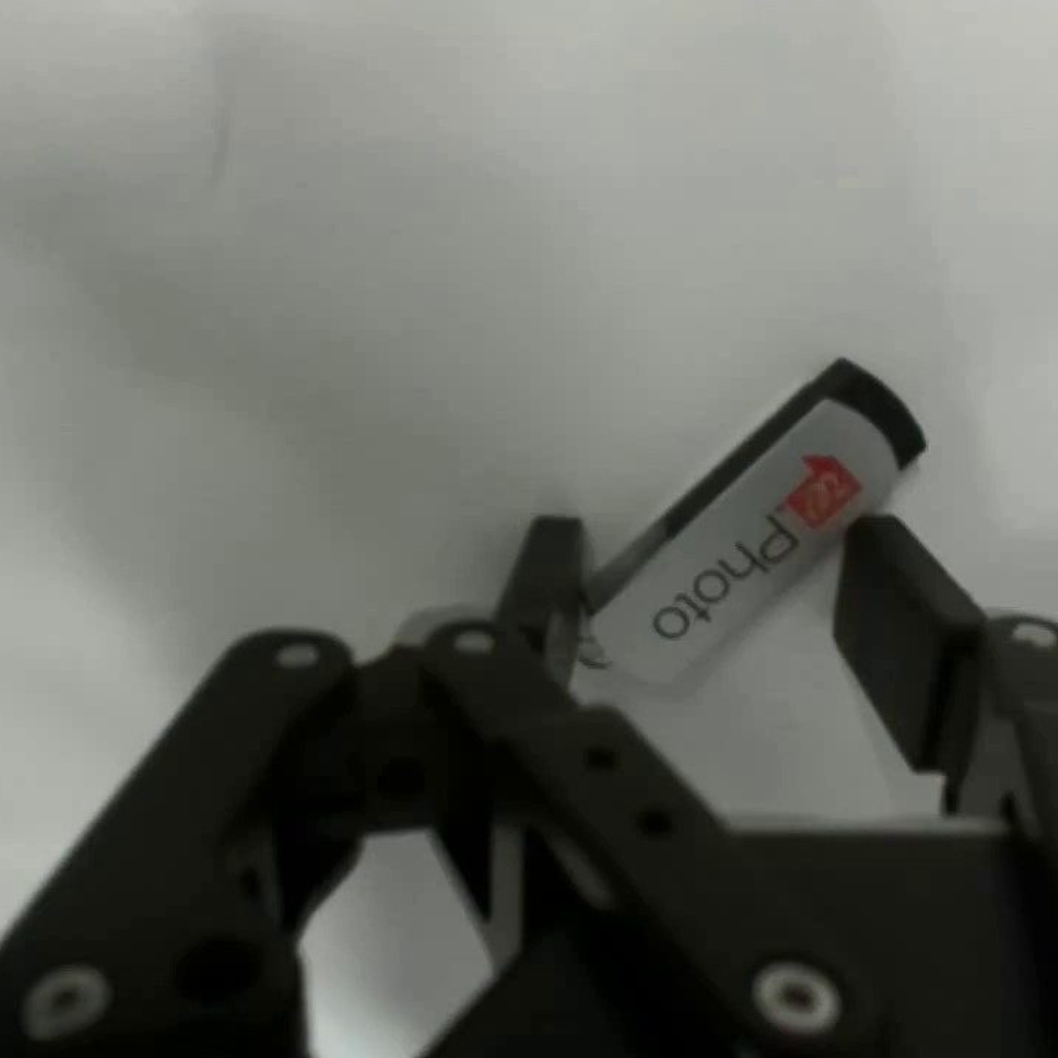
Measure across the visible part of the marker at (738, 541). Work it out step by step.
Physical size: about 2.2 cm
Edge pixels: (691, 488), (783, 592)
Size in the image = sqrt((783 - 691)^2 + (592 - 488)^2) = 139 px
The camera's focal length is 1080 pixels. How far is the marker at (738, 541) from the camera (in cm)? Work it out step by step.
Depth = focal length * physical size / size in the image = 1080 * 2.2 / 139 = 17.1 cm
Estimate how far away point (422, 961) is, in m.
0.195
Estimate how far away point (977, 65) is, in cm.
14.9
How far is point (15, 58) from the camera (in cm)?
13.9
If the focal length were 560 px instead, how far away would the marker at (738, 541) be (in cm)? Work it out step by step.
Depth = focal length * physical size / size in the image = 560 * 2.2 / 139 = 8.9 cm
